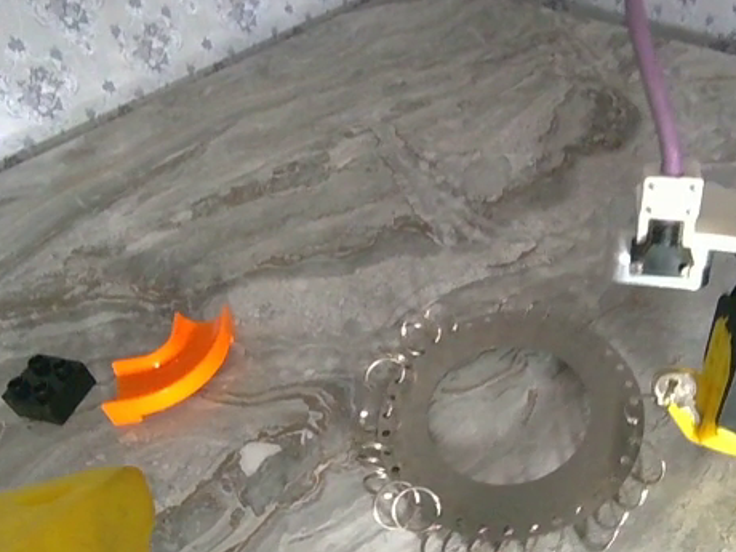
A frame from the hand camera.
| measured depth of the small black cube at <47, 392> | 0.34 meters. |
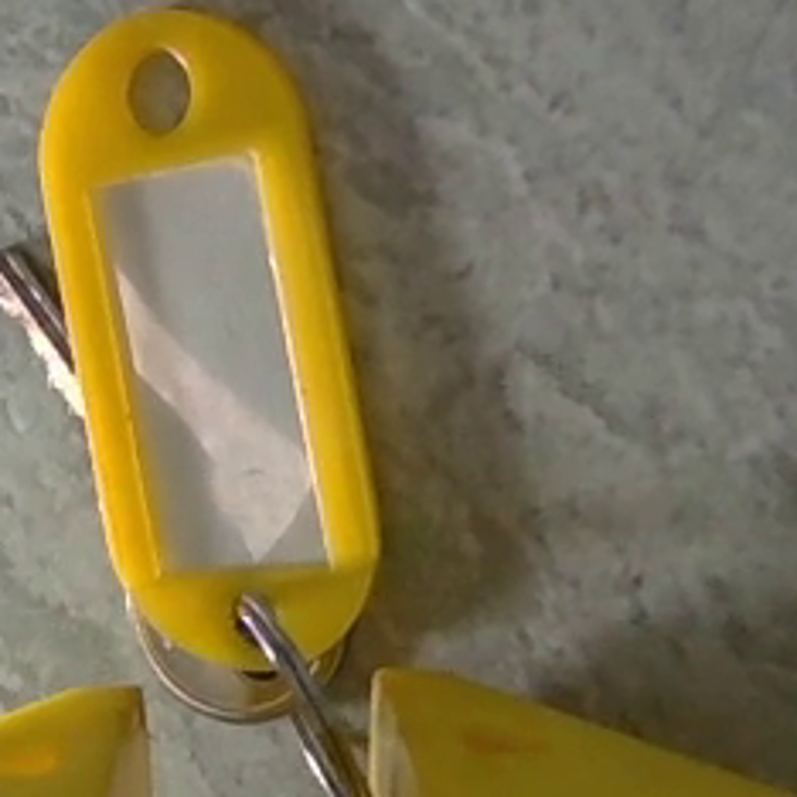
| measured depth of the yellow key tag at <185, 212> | 0.10 meters. |
